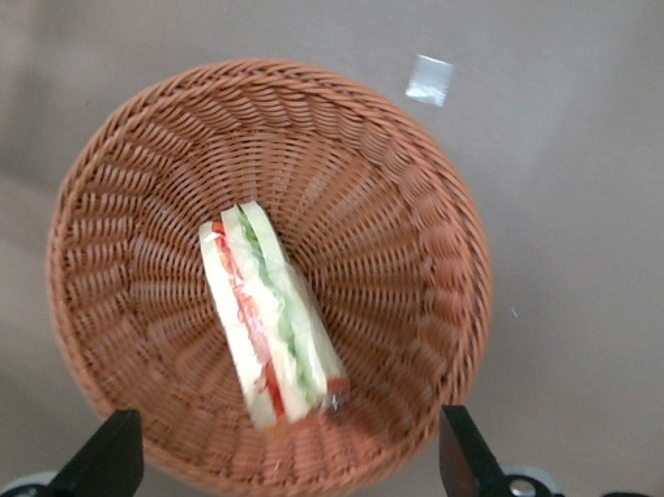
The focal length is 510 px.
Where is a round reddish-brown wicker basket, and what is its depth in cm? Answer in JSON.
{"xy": [137, 197], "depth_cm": 37.0}
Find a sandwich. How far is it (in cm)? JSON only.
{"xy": [268, 313], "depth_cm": 29.8}
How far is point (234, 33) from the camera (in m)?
0.362
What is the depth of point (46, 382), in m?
0.416
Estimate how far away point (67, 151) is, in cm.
38.8
